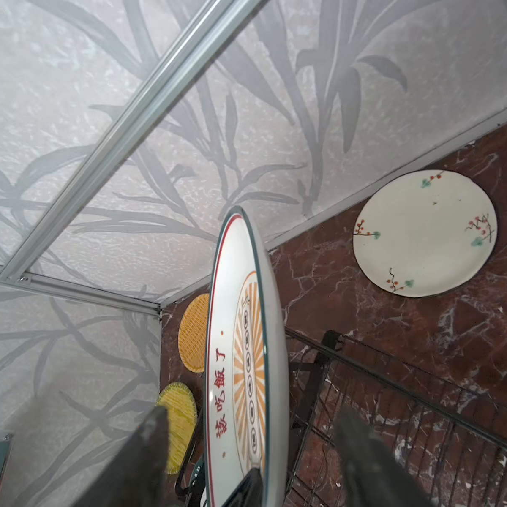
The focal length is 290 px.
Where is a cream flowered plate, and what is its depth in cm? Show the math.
Location: (424, 235)
Opposite edges: (400, 176), (449, 289)
Size in the image = √((449 - 400)² + (289 - 176)²) = 123 px
Physical size ≈ 19.1 cm
Distance from the camera = focal length × physical size / size in the image = 290 × 19.1 / 123 = 45.0 cm
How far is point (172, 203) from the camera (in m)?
0.564
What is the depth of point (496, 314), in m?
0.375
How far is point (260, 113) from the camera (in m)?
0.422
